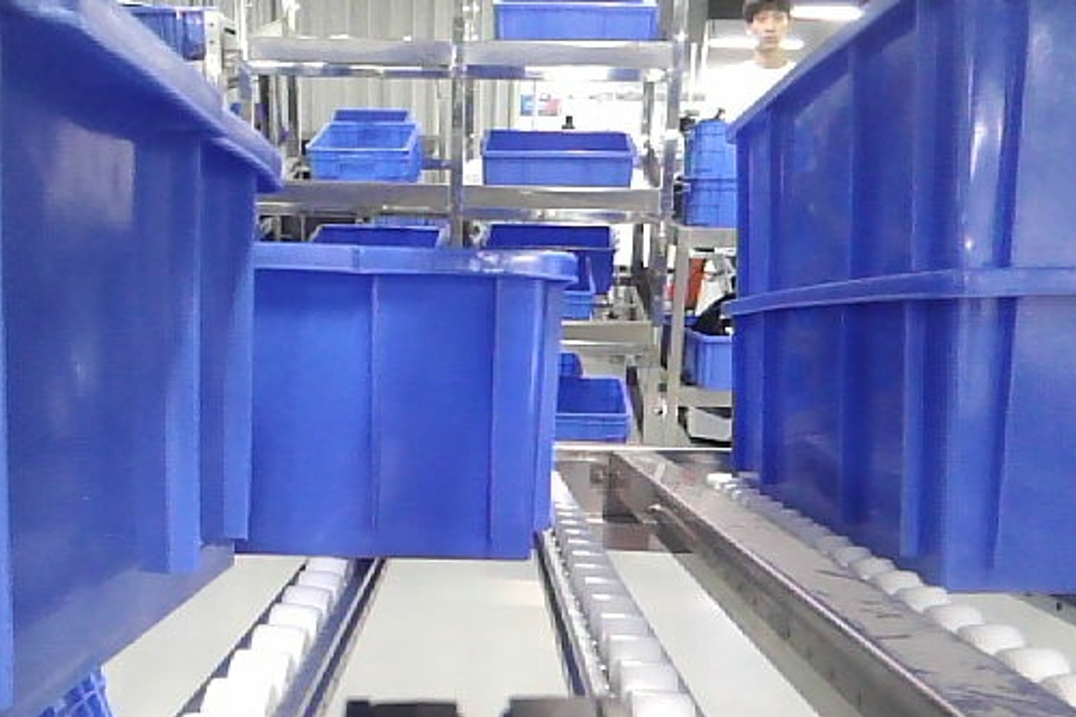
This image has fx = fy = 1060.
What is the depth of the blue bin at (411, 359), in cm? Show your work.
True size ≈ 16.7 cm
Endpoints: (402, 554), (416, 251)
Size in the image = √((416 − 402)² + (554 − 251)²) = 303 px
Distance from the camera = focal length × true size ÷ size in the image = 1060 × 16.7 ÷ 303 = 58.4 cm
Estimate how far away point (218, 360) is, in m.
0.396
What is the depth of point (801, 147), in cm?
79.1
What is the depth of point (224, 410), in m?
0.408
